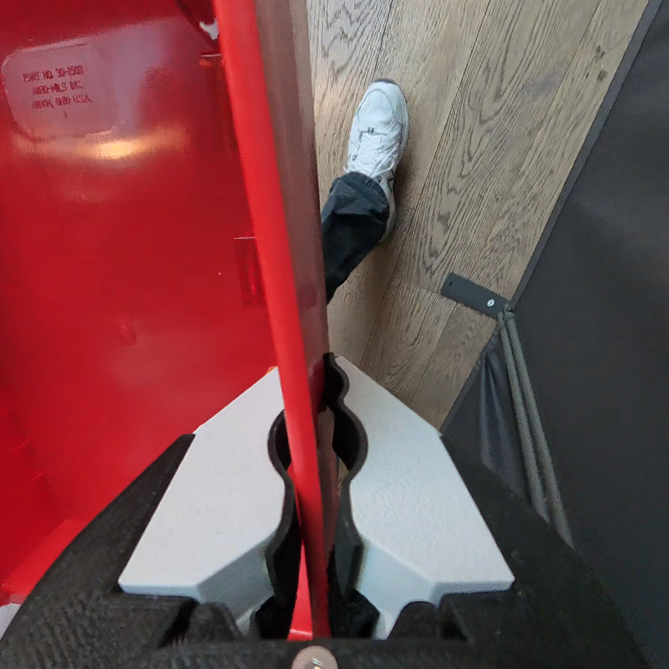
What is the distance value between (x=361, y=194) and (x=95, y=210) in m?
0.748

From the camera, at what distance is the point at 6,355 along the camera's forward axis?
20.5 cm

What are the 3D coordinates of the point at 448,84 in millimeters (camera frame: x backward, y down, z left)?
(-846, -456, -212)

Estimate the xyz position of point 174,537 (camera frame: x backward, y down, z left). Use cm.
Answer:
(-6.6, 3.6, 2.8)

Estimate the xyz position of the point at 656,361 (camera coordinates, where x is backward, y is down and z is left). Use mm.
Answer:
(-356, 28, -275)

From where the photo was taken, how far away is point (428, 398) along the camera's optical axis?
1.093 meters

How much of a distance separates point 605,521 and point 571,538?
0.144 ft

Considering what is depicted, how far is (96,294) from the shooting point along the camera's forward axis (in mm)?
188

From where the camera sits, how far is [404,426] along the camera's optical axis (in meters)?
0.096

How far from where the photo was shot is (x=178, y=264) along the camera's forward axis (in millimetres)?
179

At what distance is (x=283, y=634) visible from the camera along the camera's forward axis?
100 mm

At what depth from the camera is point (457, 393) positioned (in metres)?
1.066

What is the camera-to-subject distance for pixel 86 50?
16.0 centimetres

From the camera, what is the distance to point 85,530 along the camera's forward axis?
6.7cm
